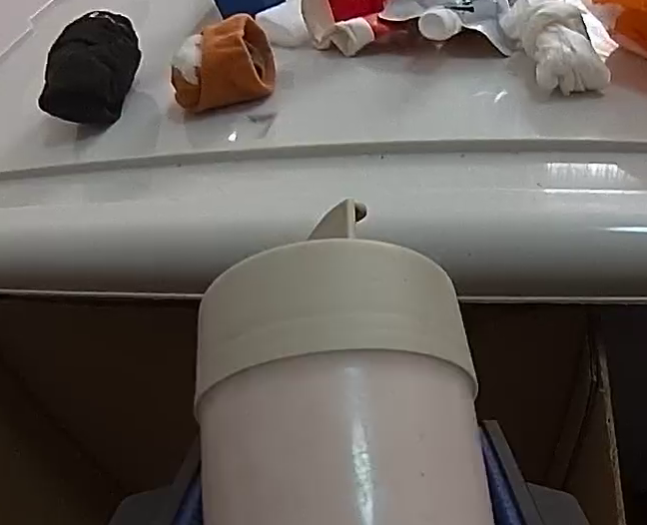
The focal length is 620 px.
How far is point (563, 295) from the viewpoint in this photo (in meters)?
0.20

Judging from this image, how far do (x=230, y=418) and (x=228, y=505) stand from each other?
0.044ft

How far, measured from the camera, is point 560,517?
3.22 inches

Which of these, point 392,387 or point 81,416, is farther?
point 81,416

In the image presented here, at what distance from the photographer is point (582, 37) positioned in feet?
0.84

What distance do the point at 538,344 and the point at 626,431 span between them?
138 millimetres

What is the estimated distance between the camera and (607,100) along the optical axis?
0.26 metres

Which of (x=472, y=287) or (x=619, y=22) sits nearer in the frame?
(x=472, y=287)

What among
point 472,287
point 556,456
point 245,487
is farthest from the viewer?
point 556,456

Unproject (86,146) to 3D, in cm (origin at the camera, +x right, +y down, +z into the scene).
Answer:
(-12.8, -6.4, 31.1)

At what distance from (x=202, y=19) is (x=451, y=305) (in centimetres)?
38.9

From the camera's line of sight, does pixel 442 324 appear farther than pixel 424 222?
No

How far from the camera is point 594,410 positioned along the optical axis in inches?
8.76

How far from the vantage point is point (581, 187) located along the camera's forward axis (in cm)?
22.3

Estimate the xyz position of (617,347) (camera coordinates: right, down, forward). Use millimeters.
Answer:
(135, 38, 258)

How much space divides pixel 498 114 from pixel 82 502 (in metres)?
0.41

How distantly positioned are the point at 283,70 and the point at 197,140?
0.243ft

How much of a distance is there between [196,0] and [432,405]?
453 mm

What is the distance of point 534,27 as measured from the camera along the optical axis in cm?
27.2

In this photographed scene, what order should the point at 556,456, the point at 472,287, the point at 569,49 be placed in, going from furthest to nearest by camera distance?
the point at 556,456
the point at 569,49
the point at 472,287

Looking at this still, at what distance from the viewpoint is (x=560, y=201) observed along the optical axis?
213 millimetres

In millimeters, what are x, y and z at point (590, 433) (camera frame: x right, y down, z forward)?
(108, 69, 227)

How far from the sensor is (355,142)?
262 millimetres
